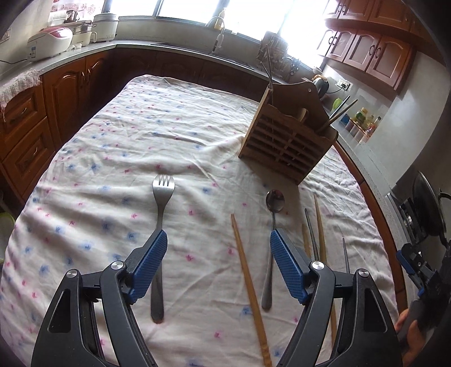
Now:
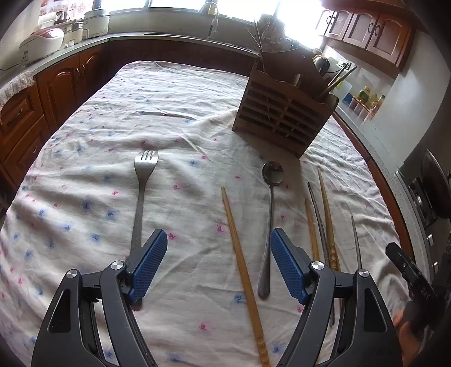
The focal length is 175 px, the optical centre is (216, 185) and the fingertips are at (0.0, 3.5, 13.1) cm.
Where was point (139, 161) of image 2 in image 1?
[157, 186]
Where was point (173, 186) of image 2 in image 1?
[189, 212]
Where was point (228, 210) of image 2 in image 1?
[236, 234]
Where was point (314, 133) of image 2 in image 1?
[313, 163]
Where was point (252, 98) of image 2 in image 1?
[259, 129]
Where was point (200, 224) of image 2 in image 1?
[213, 247]
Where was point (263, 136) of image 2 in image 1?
[267, 164]
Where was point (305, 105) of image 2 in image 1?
[308, 138]
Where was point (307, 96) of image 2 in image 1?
[310, 131]
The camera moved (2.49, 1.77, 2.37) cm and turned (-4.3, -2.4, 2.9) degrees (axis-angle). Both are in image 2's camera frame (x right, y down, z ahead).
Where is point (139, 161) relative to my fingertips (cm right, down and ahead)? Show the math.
In image 1: (157, 186)
Lens distortion: too large to triangulate
Depth ≈ 19.0 cm
Right of the camera ≈ -9.1 cm
Down from the camera ≈ -2.9 cm
From the fingertips = (right, down, depth) − fingertips = (-9.1, -2.9, 19.0) − (0.0, 3.5, 13.1) = (-9.1, -6.4, 5.9) cm
Between the fingers? no
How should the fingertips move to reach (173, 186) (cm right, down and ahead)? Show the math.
In image 1: (189, 212)
Lens distortion: small
Without the rotation = (189, 212) rotated by (4.3, 2.4, -2.9) degrees = (198, 200)
Disparity in x = 198 − 173 = 25 px
Pixels from centre = 198 − 216 = -18 px
Depth = (focal length × move right − pixels from centre × move ahead) / disparity = (175 × 2.49 − (-18) × 2.37) / 25 = (435.75 − (-42.66)) / 25 = 478.41 / 25 = 19.1 cm
Right of the camera ≈ -4.9 cm
Down from the camera ≈ 0.2 cm
From the fingertips = (right, down, depth) − fingertips = (-4.9, 0.2, 19.1) − (0.0, 3.5, 13.1) = (-4.9, -3.3, 6.0) cm
Between the fingers? no
